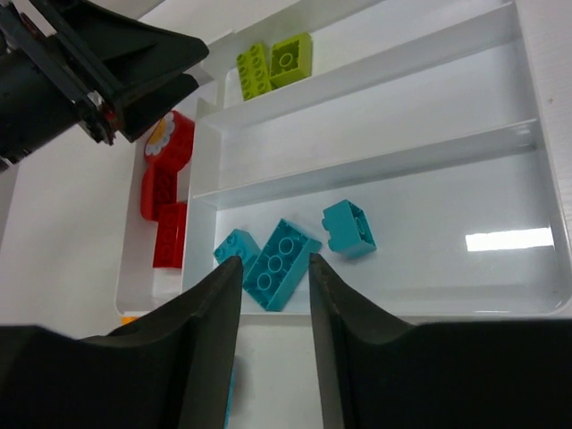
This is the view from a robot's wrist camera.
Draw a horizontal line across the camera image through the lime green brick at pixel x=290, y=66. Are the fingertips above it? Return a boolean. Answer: false
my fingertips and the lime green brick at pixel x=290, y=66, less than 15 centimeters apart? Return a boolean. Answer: false
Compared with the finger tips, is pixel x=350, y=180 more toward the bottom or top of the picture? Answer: top
